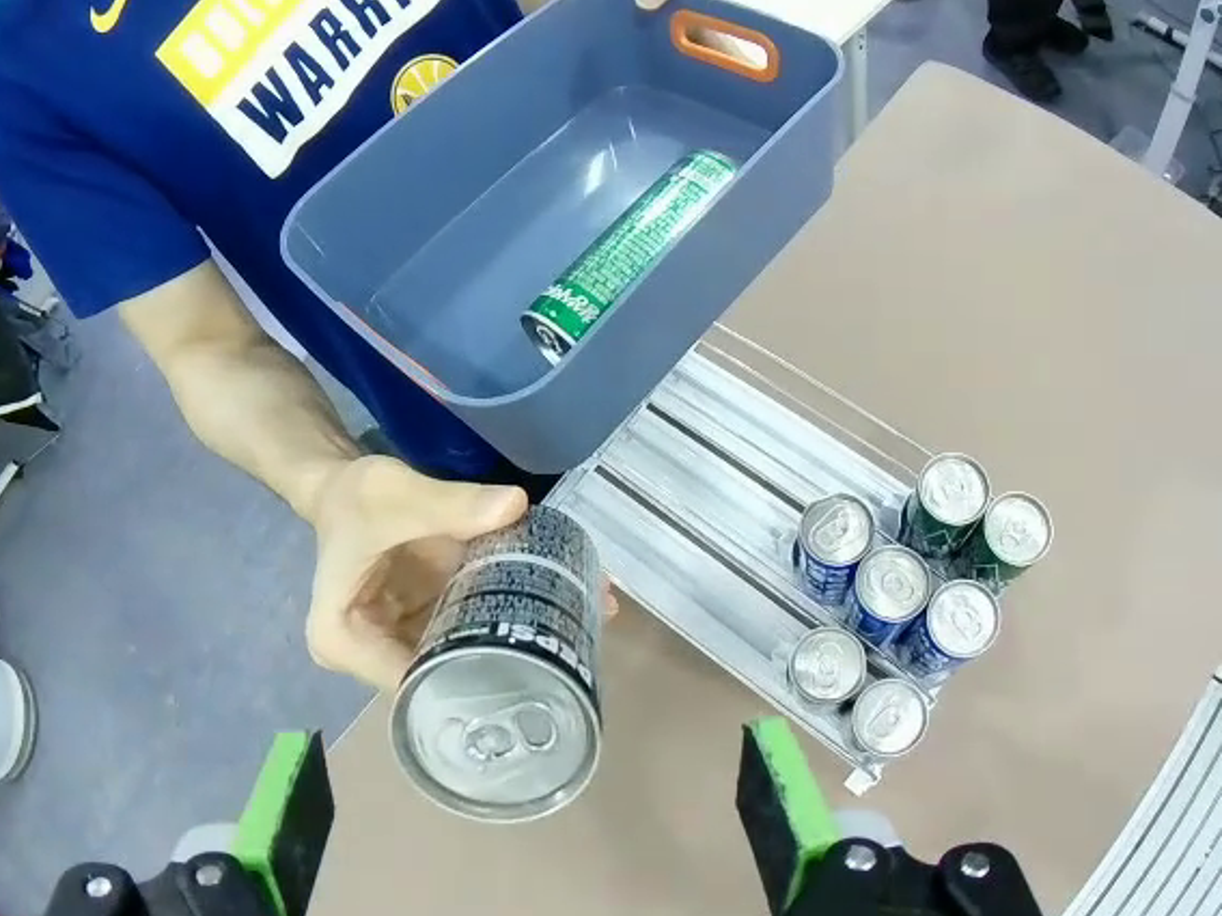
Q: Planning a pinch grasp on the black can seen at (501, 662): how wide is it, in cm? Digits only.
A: 4.5
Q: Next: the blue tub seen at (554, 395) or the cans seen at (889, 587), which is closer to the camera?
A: blue tub
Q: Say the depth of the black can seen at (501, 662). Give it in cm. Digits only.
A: 18.2
